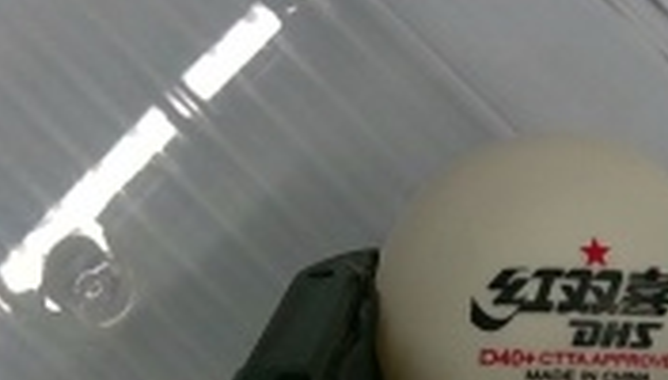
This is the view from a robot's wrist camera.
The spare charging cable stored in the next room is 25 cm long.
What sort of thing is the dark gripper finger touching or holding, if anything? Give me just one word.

Ball

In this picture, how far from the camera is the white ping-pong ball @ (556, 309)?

about 81 mm

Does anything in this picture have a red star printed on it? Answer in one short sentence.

Yes, something here has a red star printed on it.

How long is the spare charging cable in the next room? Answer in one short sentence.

The spare charging cable is 25 cm long.

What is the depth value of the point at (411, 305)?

about 89 mm

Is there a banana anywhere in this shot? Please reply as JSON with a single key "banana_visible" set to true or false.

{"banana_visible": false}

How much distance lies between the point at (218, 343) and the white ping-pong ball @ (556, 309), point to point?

about 93 mm

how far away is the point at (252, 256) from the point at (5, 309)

about 48 mm

